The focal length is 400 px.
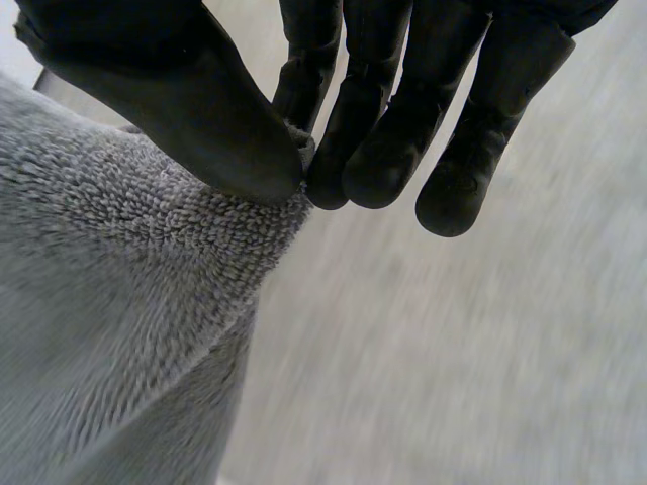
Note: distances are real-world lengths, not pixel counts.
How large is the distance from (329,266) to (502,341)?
263mm

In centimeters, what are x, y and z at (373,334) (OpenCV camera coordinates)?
(7.7, 13.8, 57.3)

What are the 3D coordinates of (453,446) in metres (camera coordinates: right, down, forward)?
(0.177, 0.275, 0.525)

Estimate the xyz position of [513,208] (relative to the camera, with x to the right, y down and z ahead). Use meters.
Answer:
(0.279, -0.044, 0.573)

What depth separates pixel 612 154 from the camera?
56.3cm

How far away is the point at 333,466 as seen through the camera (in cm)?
55.0

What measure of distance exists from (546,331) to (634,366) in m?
0.108

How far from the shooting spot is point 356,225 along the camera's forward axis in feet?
1.999

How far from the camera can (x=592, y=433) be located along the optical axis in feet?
1.635

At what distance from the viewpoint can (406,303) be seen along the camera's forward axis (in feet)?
1.880

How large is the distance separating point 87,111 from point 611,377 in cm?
95.2

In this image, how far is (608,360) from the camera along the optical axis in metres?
0.512

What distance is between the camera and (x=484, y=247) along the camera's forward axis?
569 mm

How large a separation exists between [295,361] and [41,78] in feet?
2.450

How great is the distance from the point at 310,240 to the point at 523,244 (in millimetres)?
306

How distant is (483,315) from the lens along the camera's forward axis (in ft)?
1.805

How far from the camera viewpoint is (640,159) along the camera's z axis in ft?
1.818

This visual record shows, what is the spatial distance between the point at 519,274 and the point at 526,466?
247 millimetres
